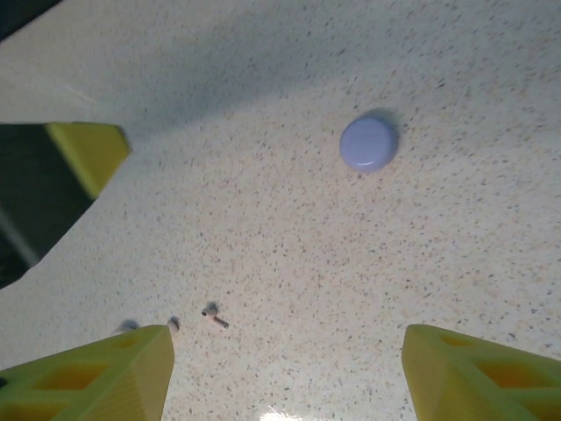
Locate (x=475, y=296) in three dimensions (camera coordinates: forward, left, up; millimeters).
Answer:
(260, -148, -63)

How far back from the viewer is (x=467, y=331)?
26.0cm

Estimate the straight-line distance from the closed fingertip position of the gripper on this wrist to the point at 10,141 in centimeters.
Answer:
12.1

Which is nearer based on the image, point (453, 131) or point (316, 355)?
point (453, 131)

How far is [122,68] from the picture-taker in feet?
1.637

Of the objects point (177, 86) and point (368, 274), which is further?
point (177, 86)

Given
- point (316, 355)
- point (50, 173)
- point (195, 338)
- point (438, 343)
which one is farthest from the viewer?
point (195, 338)

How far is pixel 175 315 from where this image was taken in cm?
39.6

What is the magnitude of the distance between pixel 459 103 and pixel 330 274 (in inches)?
7.18

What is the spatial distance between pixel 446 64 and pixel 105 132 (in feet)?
0.894

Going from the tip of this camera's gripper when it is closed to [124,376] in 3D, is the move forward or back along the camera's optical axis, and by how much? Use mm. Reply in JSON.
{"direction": "back", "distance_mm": 25}

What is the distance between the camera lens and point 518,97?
26.3 cm

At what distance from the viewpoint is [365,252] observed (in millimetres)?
303

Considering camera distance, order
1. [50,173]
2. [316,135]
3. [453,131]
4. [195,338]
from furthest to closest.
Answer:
[195,338] > [316,135] > [453,131] > [50,173]

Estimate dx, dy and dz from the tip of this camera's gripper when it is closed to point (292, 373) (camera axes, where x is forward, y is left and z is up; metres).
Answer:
(0.228, -0.009, -0.115)

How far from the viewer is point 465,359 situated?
69mm

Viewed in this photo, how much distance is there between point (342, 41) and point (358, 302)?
25.2 centimetres

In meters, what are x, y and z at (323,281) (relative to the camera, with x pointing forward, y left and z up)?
(0.318, -0.039, -0.062)

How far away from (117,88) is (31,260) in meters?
0.436

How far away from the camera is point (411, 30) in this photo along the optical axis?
1.011 ft

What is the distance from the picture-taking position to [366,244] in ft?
0.997

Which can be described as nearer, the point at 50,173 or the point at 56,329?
the point at 50,173

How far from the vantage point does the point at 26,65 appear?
63.5 cm

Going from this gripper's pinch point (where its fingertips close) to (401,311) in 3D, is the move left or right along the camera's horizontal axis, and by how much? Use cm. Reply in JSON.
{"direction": "right", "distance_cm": 9.8}

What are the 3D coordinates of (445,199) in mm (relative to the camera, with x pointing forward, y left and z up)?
(278, -134, 12)

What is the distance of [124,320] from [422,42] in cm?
45.3

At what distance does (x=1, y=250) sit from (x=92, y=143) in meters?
0.059
